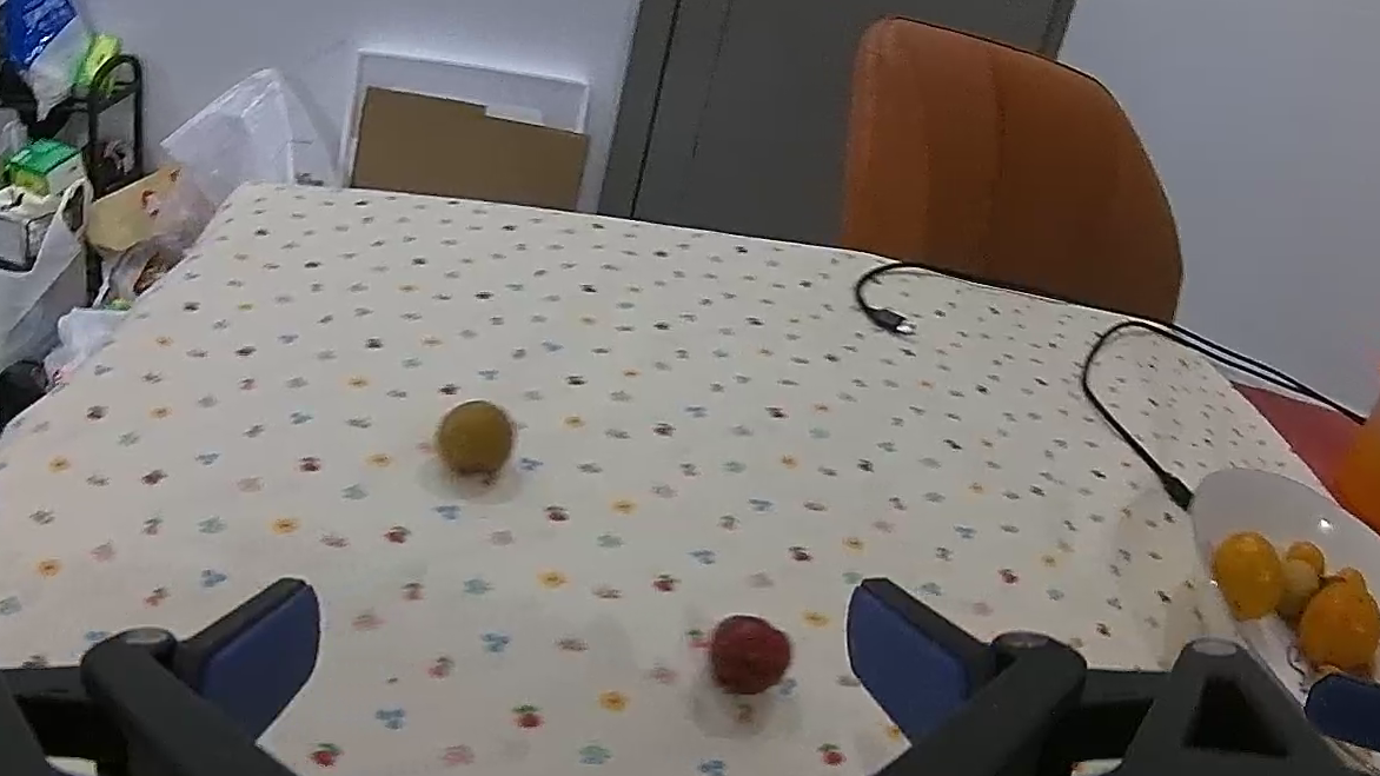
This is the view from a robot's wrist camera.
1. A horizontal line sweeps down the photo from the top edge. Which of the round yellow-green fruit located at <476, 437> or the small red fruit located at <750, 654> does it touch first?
the round yellow-green fruit
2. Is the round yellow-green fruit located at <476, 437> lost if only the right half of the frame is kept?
yes
